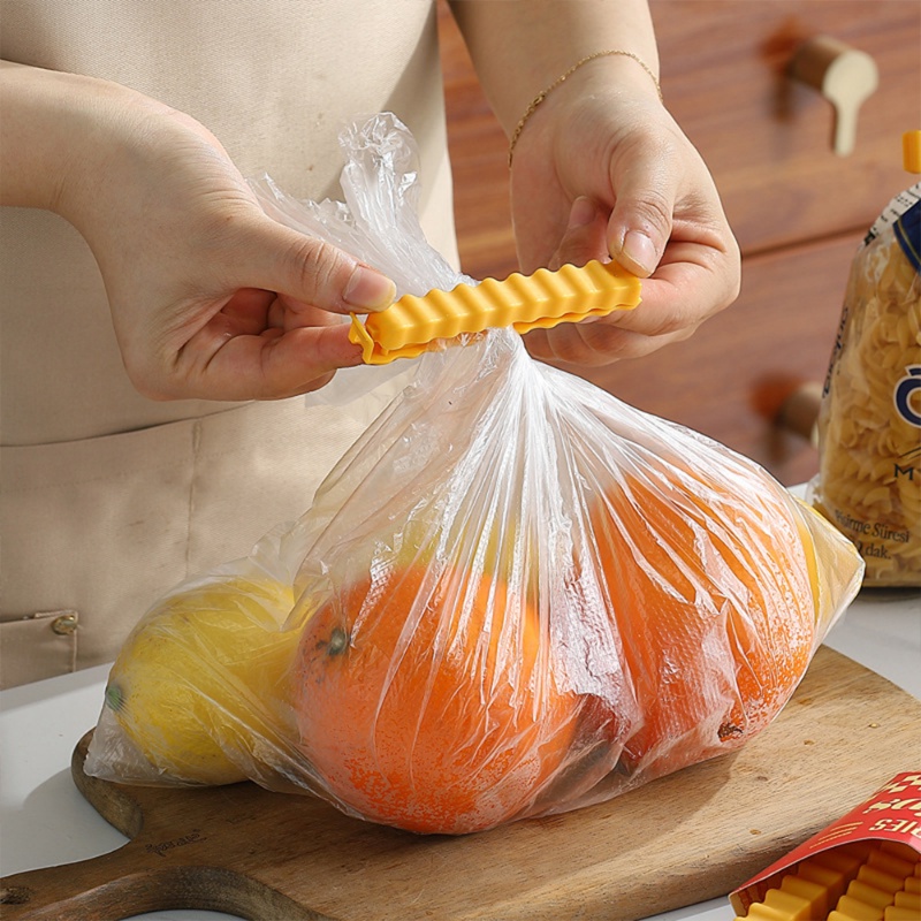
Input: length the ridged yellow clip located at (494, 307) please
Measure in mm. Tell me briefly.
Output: Estimated 92 mm.
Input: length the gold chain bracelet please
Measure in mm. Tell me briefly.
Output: Estimated 64 mm.
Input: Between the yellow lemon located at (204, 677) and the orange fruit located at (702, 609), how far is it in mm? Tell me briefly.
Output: Roughly 163 mm.
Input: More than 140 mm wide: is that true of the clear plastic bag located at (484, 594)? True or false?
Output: true
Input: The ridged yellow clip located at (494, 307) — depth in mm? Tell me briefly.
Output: Looks like 630 mm.
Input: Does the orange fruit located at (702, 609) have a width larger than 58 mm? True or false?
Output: true
